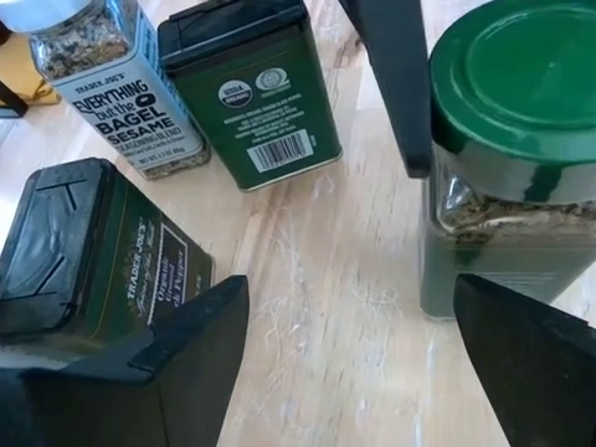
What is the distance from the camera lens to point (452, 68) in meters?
0.078

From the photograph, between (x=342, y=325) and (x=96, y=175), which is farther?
(x=342, y=325)

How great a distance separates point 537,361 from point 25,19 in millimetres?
189

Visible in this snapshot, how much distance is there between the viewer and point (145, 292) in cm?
13.7

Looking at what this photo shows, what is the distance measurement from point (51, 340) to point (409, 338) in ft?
0.402

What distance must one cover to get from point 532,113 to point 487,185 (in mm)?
16

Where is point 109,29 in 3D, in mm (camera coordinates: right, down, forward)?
(-75, -77, 161)

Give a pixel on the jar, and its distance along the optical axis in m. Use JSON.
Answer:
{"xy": [533, 138], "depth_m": 0.068}

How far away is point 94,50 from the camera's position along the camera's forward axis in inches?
6.39

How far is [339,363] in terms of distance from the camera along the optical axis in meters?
0.161

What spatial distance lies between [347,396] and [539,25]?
0.134 m

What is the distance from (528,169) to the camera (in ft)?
0.228

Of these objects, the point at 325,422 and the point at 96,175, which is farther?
the point at 325,422

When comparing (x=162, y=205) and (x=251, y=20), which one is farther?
(x=162, y=205)

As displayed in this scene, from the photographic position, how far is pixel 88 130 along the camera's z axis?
273 millimetres

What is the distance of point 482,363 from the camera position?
89 mm

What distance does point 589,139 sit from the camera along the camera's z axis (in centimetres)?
6.6

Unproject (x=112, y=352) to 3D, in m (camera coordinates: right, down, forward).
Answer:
(-0.030, 0.021, 0.065)
